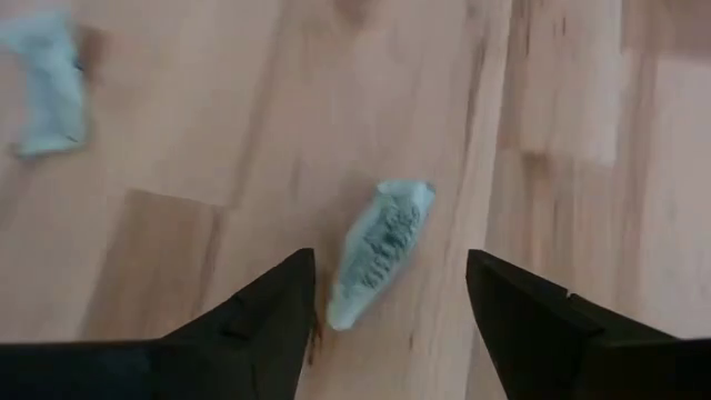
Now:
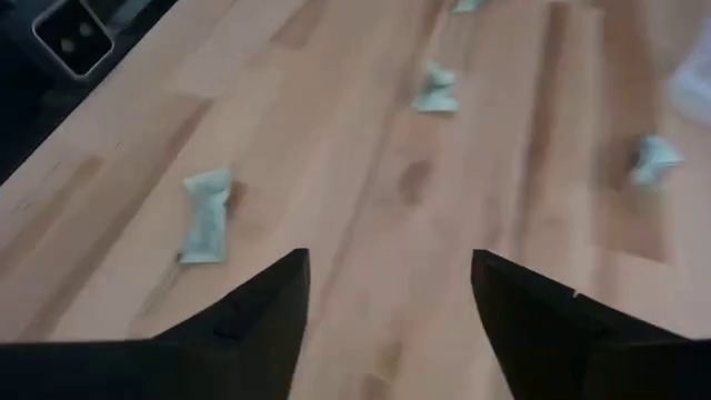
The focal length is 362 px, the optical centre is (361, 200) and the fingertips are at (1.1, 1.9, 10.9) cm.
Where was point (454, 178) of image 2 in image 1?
out of view
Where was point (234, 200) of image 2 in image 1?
[91, 55]
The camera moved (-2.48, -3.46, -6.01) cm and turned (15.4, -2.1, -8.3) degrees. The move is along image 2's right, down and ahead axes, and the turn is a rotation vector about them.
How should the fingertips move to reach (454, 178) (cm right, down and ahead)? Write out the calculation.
Match in image 1: out of view, so can't triangulate
Estimated depth ≈ 23.9 cm
Right of the camera = (x - centre x) × depth / focal length = (454 - 361) × 23.9 / 362 = 6.1 cm
Down from the camera = (y - centre y) × depth / focal length = (178 - 200) × 23.9 / 362 = -1.5 cm
From the fingertips = (right, down, depth) - fingertips = (6.1, -1.5, 23.9) - (1.1, 1.9, 10.9) = (5.0, -3.4, 13.0) cm
Between the fingers? no
